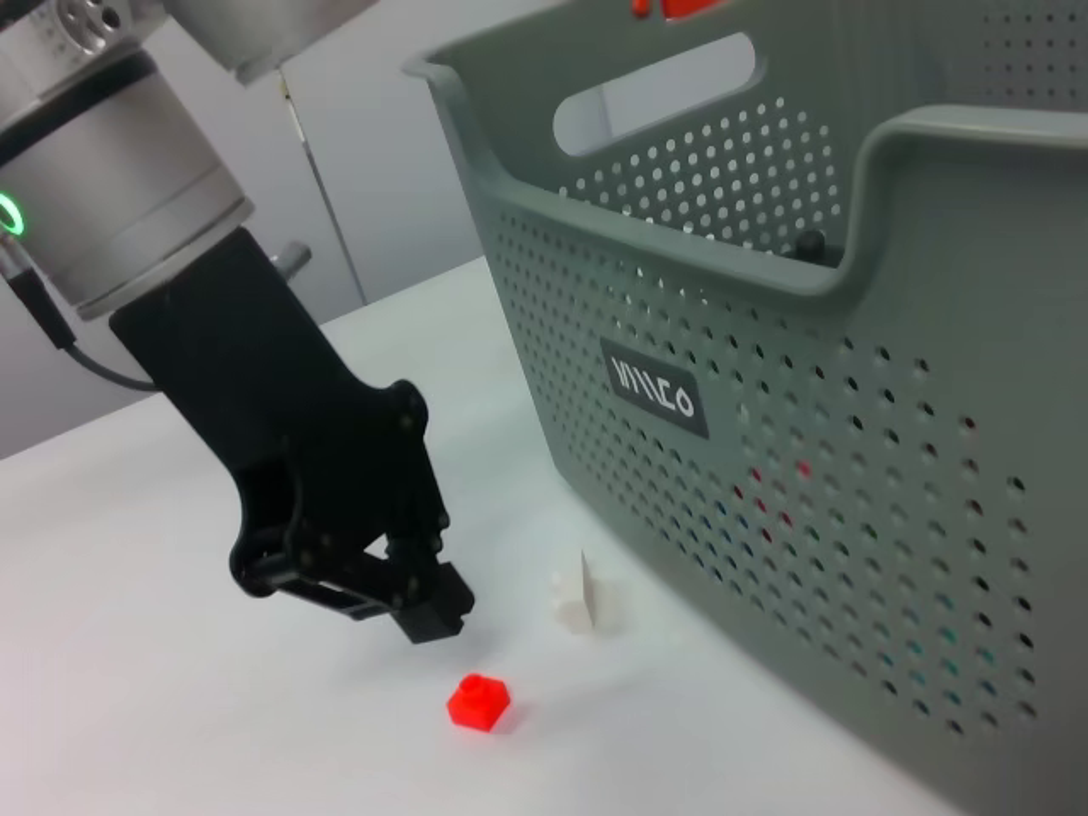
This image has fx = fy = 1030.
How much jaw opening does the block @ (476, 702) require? 1.8 centimetres
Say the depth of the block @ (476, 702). 35.0 centimetres
